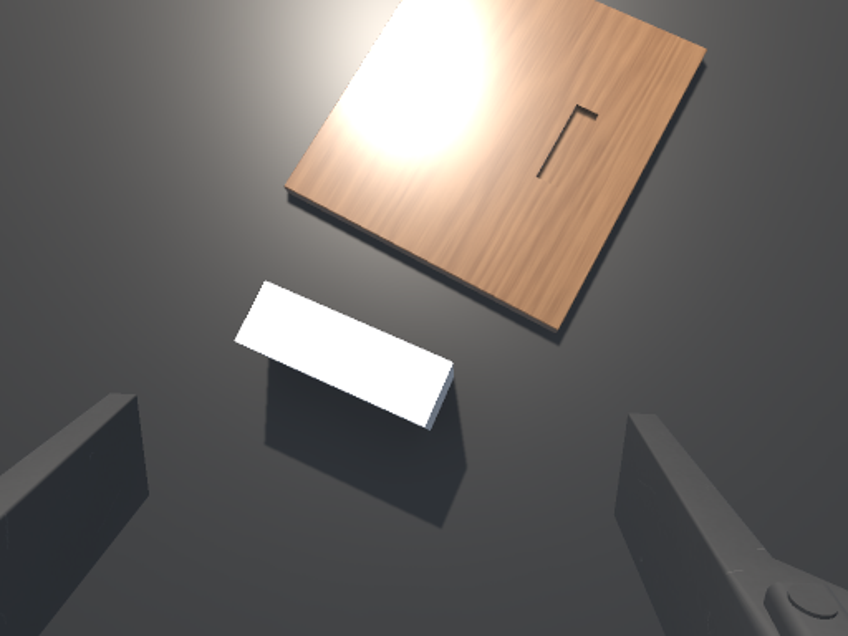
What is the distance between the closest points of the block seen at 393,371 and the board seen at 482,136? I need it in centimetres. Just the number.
5
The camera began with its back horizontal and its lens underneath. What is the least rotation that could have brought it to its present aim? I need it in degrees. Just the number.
12
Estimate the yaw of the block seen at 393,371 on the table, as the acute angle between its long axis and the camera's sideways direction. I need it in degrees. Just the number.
24
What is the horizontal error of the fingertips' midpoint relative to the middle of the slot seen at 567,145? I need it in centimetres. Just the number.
18
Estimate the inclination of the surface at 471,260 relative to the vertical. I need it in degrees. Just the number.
90
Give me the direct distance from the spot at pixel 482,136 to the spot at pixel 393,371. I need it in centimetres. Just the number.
15
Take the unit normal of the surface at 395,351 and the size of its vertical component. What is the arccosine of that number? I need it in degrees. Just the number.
0
